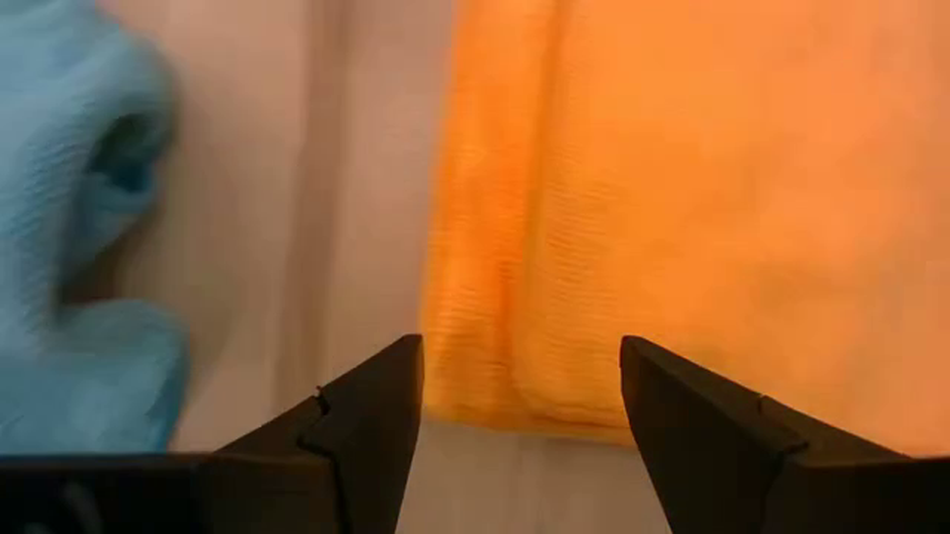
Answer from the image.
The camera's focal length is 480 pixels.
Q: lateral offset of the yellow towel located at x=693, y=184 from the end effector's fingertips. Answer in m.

0.053 meters right

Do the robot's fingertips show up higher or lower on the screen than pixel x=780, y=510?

higher

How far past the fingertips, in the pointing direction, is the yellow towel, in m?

0.046 meters

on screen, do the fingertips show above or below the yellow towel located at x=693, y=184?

below

